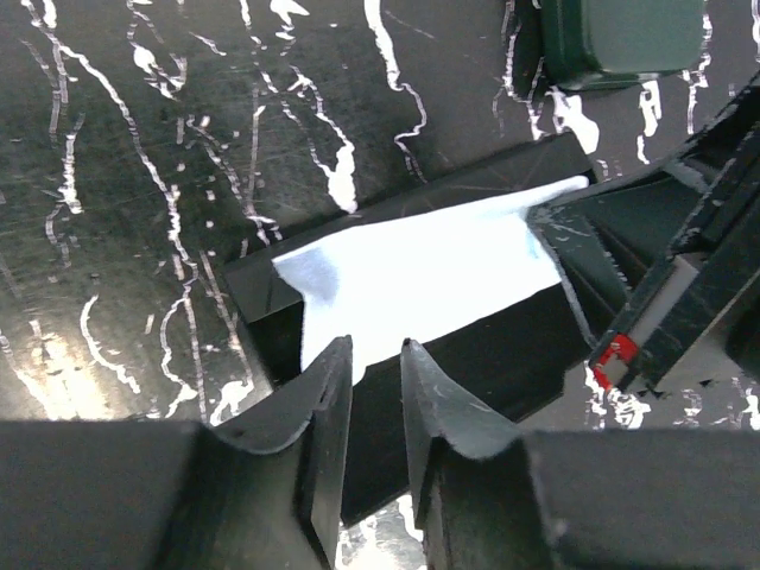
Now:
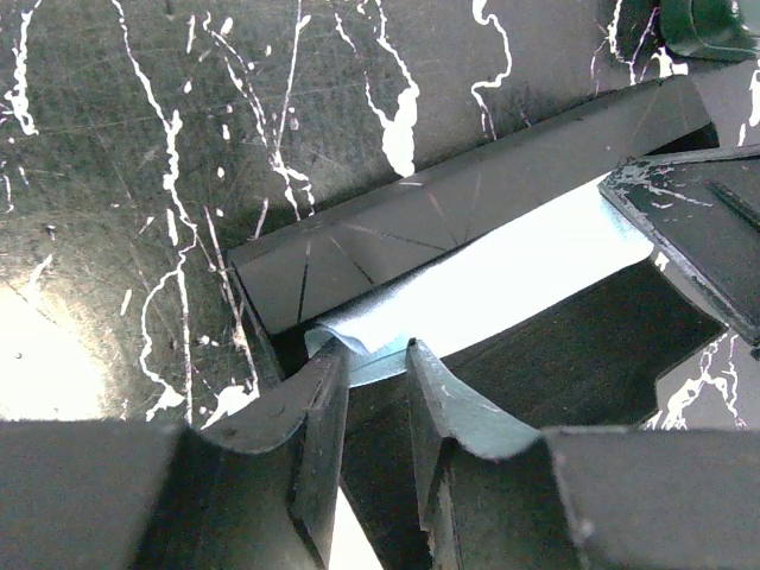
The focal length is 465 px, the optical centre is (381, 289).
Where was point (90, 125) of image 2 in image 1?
[117, 202]
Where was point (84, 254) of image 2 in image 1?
[118, 292]
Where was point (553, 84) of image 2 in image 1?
[463, 127]
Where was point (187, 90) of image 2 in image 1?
[180, 170]
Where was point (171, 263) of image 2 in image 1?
[179, 293]
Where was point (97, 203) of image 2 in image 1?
[125, 255]
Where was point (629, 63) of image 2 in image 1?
[527, 102]
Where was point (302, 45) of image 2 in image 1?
[260, 127]
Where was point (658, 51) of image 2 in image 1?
[550, 89]
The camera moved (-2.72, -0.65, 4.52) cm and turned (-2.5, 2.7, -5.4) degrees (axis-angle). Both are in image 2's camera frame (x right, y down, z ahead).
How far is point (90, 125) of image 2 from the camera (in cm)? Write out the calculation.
Same point in image 1: (117, 202)
Lens distortion: small
With the camera's turn undone = (117, 202) rotated by (2.5, -2.7, 5.4) degrees = (95, 151)
Shift in y = 151 - 125 = 26 px
Pixels from centre = 151 - 289 = -138 px
Depth = (focal length * move down - pixels from centre * move ahead) / shift = (465 * (-0.65) - (-138) * 4.52) / 26 = (-302.25 - (-623.76)) / 26 = 321.51 / 26 = 12.4 cm
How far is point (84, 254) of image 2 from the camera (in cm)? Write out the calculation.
Same point in image 1: (118, 292)
Lens distortion: small
With the camera's turn undone = (118, 292) rotated by (2.5, -2.7, 5.4) degrees = (90, 245)
Shift in y = 245 - 254 = -9 px, too small to triangulate
Estimated depth ~ 12.2 cm
